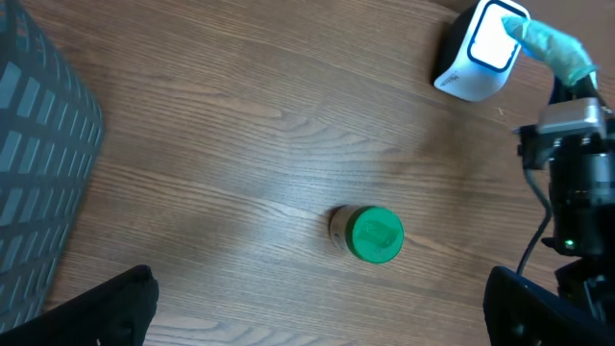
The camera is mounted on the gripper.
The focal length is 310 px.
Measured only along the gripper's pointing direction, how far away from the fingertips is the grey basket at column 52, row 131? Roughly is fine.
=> 16 cm more.
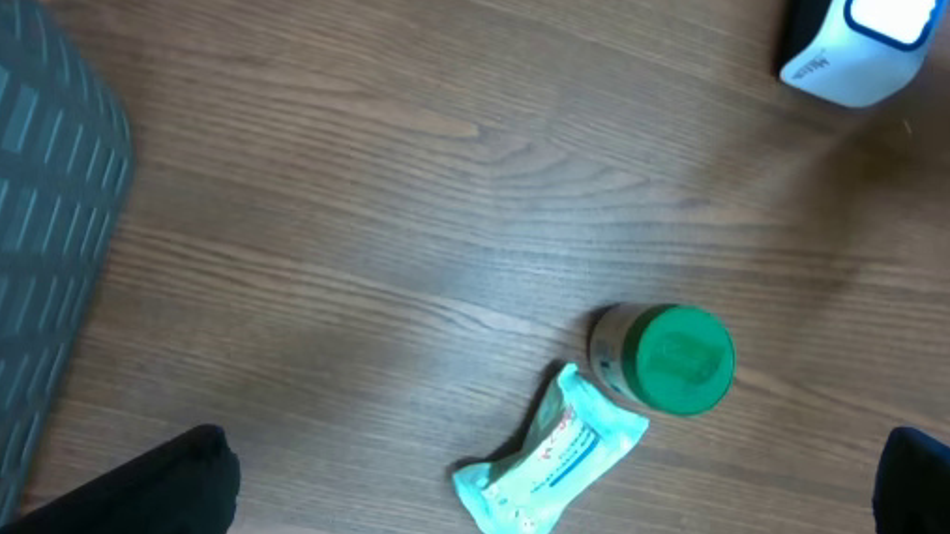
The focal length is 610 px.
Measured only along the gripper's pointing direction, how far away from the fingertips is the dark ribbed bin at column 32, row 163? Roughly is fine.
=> 17 cm more.
